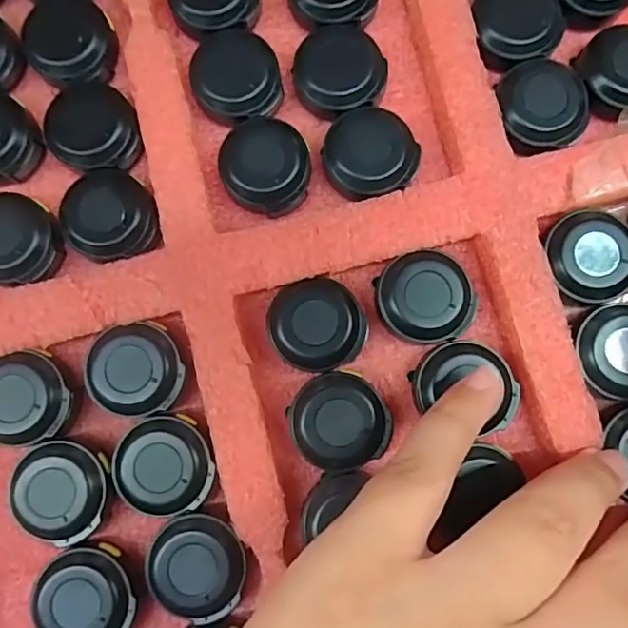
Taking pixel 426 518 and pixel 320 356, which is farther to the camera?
pixel 320 356

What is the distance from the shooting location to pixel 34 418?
0.543 ft

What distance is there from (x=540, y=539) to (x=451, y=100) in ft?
0.43

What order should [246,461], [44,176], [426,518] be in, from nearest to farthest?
[426,518] → [246,461] → [44,176]

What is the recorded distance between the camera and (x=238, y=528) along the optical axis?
6.42 inches

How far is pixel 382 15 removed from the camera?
193 mm

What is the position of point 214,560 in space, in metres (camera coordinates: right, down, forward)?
(-0.029, 0.072, 0.161)

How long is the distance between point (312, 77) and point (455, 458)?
0.412 feet

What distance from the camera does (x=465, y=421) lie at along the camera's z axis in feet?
0.46

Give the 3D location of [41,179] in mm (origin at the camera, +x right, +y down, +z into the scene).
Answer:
(-93, -46, 187)

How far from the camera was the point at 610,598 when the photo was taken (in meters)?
0.12

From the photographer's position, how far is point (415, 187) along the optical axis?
0.18 m

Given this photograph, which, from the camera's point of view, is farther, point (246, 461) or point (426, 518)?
point (246, 461)

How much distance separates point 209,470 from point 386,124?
123 mm

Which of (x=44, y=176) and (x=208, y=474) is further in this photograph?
(x=44, y=176)

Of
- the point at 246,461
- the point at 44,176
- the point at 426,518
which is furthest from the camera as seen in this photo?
the point at 44,176

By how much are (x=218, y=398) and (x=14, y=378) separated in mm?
62

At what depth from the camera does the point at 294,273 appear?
0.563 feet

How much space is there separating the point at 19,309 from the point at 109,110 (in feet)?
0.23

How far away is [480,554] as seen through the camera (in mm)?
119

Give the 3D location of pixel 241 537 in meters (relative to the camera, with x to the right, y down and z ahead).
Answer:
(-0.021, 0.066, 0.162)

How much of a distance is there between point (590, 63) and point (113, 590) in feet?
0.72

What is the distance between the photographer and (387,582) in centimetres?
11.7
